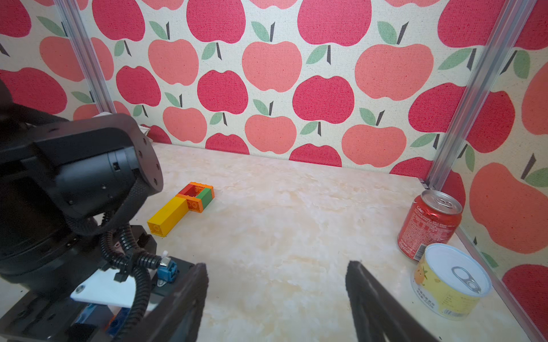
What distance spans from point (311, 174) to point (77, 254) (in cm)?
52.5

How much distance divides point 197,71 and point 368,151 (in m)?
0.614

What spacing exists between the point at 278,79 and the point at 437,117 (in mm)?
484

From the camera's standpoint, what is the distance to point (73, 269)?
152mm

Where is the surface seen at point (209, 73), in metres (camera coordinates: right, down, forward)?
(-0.212, -0.278, 0.617)

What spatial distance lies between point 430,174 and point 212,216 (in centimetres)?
67.6

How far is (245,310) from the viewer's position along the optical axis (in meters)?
0.280

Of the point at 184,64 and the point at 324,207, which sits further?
the point at 184,64

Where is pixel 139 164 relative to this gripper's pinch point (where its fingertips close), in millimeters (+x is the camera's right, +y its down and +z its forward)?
(-100, -51, 45)

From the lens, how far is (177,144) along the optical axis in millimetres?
760

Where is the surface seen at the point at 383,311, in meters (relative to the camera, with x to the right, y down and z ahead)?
(0.039, 0.050, 0.070)

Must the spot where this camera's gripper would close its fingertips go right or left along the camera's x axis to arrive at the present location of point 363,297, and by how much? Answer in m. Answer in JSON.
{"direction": "right", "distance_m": 0.038}

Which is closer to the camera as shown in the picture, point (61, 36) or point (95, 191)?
point (95, 191)

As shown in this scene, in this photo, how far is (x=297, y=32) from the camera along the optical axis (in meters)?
0.535

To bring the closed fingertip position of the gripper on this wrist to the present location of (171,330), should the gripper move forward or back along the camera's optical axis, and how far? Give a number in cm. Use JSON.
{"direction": "back", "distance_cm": 2.6}

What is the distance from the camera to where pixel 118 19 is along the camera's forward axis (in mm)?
599

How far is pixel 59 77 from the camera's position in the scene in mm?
626

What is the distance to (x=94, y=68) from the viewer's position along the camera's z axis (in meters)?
0.679

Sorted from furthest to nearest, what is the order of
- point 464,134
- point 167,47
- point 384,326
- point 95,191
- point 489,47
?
point 167,47
point 464,134
point 489,47
point 95,191
point 384,326

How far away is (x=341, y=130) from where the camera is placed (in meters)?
0.633

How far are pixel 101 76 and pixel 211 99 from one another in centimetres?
42.4

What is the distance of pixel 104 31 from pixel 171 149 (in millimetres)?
404

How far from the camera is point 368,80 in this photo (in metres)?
0.559

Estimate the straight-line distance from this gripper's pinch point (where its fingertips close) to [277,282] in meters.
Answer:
0.255

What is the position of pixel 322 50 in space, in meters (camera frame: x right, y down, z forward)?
(0.134, -0.305, 0.547)

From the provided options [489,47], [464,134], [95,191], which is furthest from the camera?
[464,134]

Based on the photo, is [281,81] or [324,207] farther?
[281,81]
